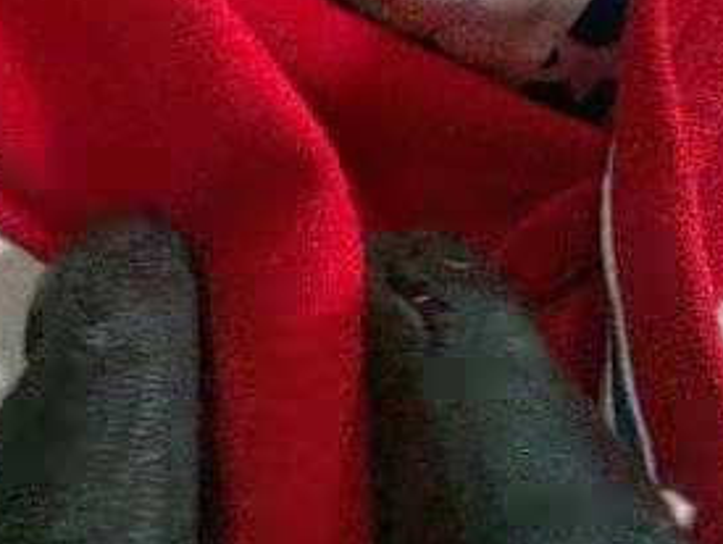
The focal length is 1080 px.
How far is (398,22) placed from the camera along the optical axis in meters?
0.105

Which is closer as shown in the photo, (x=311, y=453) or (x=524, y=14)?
(x=311, y=453)

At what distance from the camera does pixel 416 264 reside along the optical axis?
85 mm

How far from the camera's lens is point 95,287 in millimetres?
75

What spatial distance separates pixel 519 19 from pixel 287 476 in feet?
0.163

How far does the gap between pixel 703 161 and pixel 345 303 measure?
0.141ft

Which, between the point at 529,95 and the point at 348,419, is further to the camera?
the point at 529,95

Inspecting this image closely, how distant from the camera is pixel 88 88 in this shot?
0.319 ft

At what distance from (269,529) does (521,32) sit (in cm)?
5.3

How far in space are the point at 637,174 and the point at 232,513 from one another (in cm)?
4.3

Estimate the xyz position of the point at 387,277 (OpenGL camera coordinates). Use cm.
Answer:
(0.2, 0.0, -8.3)

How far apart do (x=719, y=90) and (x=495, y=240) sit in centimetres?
2.4

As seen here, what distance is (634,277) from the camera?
9.0 cm

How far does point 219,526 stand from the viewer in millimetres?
76

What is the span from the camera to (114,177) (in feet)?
0.323

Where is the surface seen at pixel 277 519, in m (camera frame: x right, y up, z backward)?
(-0.006, -0.017, -0.076)

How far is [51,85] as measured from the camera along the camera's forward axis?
9.9cm

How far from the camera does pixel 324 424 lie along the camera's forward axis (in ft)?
0.255

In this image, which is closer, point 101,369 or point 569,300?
point 101,369

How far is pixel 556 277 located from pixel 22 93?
52 mm

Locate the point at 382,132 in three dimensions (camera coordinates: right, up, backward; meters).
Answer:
(0.002, 0.014, -0.107)
